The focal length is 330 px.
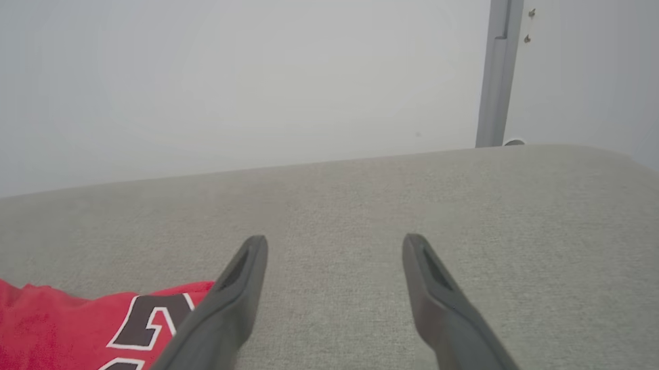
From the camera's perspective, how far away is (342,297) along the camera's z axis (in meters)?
0.25

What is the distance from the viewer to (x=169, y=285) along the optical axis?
284mm

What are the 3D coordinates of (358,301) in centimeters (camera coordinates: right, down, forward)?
(2.1, 8.6, 24.4)

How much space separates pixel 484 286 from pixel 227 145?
530 millimetres

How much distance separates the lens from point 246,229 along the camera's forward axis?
33.5 cm

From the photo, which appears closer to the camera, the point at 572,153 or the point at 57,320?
the point at 57,320

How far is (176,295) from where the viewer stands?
0.726 feet

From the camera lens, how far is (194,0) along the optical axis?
498mm

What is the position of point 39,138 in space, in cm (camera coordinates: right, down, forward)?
(-57.6, -9.3, 64.2)

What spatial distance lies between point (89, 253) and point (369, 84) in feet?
1.53

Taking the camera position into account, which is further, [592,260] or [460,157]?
[460,157]

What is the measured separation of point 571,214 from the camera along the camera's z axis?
295 mm

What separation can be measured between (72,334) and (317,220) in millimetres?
207

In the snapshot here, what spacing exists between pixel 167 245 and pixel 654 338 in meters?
0.39

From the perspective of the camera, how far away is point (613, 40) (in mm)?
564

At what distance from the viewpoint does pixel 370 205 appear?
34.2 centimetres

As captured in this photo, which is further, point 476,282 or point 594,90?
point 594,90
